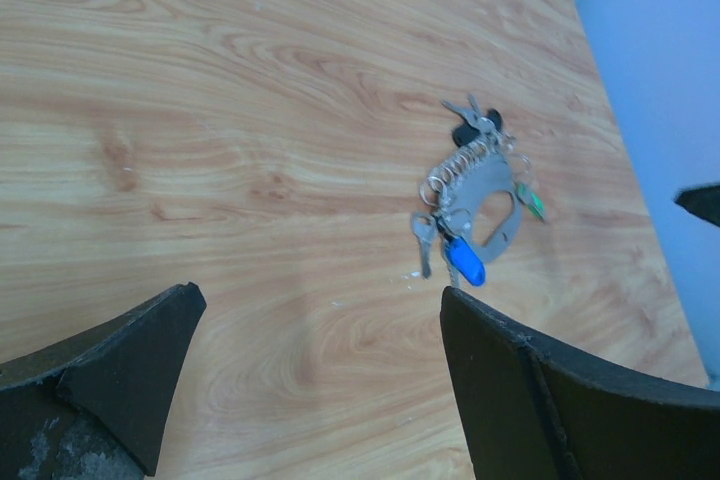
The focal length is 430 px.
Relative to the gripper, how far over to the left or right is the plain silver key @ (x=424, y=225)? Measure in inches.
Estimate: 3.3 in right.
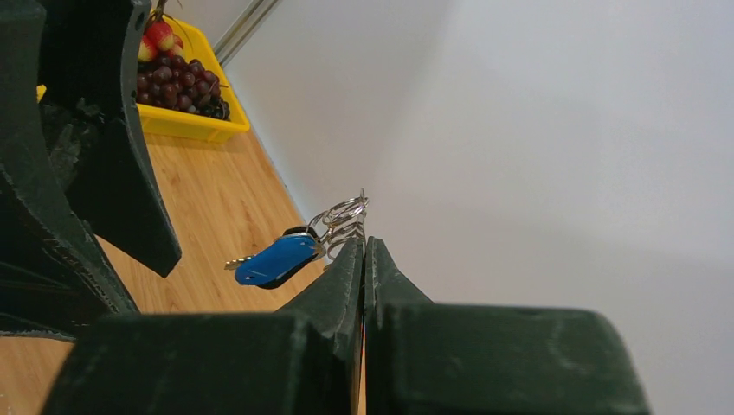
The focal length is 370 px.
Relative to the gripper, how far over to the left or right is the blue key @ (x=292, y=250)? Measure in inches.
Estimate: 1.1 in left.
